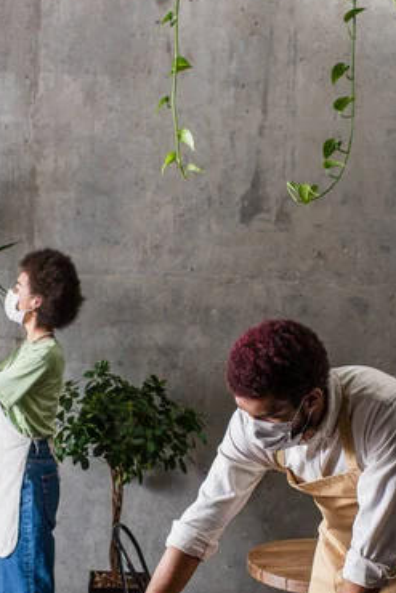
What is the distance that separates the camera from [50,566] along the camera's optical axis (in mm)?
3542

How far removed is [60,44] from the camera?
4593 mm

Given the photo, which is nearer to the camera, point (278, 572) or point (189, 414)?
point (278, 572)

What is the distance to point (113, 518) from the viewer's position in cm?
432

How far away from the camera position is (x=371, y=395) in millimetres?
2216

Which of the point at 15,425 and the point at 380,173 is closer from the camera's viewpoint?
the point at 15,425

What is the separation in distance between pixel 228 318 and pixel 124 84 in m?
1.17

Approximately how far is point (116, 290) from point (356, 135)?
52.0 inches

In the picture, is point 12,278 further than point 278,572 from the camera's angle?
Yes

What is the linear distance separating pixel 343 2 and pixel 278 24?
0.34m

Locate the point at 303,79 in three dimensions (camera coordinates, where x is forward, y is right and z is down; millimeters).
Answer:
(4667, 484, -994)

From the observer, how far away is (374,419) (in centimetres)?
220

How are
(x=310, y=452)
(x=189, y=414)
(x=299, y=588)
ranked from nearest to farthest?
(x=310, y=452), (x=299, y=588), (x=189, y=414)

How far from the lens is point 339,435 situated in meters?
2.26

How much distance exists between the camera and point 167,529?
179 inches

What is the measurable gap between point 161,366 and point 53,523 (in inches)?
45.8

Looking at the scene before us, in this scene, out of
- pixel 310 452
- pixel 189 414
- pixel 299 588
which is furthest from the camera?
pixel 189 414

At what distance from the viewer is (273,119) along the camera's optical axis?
15.3ft

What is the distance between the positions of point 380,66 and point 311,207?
720 millimetres

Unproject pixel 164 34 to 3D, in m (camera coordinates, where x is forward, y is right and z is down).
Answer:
(4.62, -0.15, -1.19)

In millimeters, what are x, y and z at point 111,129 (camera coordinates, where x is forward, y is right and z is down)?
(4600, -396, -762)

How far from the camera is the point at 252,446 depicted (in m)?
2.31

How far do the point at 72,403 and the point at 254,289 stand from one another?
99 cm
